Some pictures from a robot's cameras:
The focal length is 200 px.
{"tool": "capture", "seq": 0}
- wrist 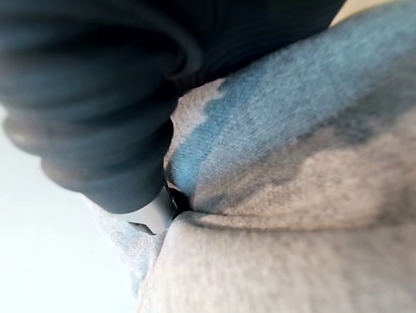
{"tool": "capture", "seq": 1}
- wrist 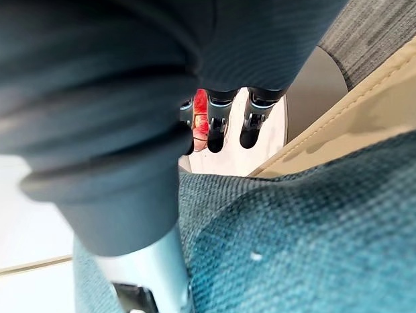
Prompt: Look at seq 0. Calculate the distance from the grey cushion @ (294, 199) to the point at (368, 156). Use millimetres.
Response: Approximately 23 millimeters.

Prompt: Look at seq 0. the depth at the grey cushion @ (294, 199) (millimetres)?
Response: Approximately 65 millimeters.

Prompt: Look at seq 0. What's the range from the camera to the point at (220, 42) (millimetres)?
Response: Approximately 56 millimeters.

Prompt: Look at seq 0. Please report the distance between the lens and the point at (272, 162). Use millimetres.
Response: Approximately 73 millimeters.

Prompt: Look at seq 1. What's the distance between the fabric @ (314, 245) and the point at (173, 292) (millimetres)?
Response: Approximately 58 millimeters.

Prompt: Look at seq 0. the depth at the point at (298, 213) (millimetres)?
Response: Approximately 63 millimeters.

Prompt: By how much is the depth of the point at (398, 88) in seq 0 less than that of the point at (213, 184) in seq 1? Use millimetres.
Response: 62 millimeters.

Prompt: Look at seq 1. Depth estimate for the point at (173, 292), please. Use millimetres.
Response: Approximately 81 millimeters.

